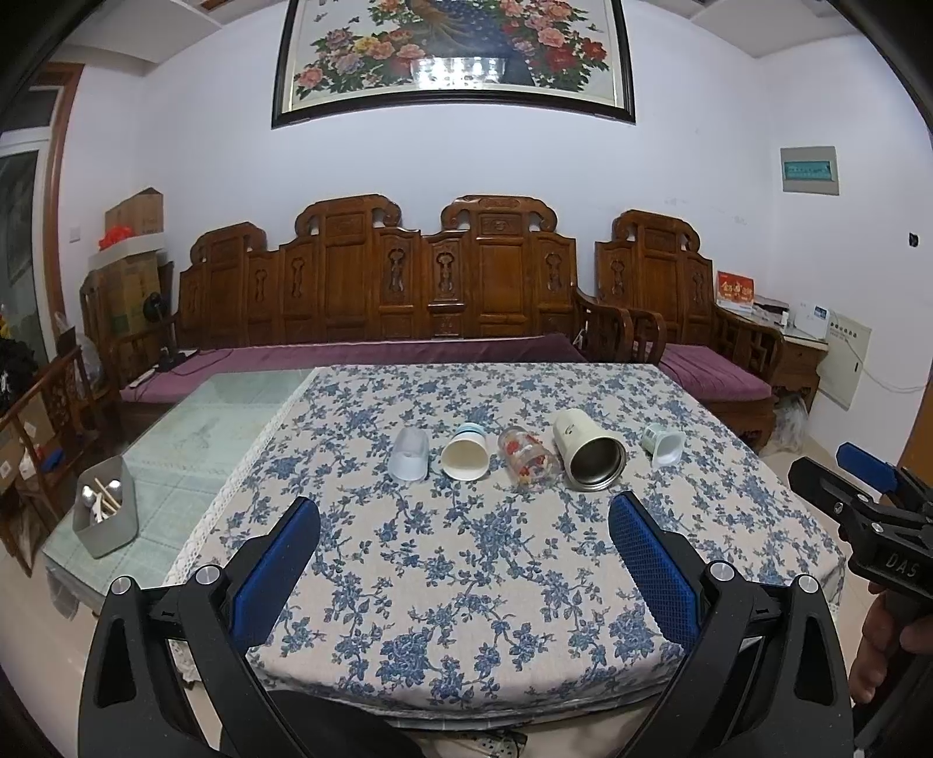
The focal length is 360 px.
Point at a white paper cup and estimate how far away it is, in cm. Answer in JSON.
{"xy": [465, 459], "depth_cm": 52.4}
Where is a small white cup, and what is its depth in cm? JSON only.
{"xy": [662, 443], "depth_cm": 54.4}
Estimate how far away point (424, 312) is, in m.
1.575
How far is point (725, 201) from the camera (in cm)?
139.2
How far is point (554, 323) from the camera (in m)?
1.591
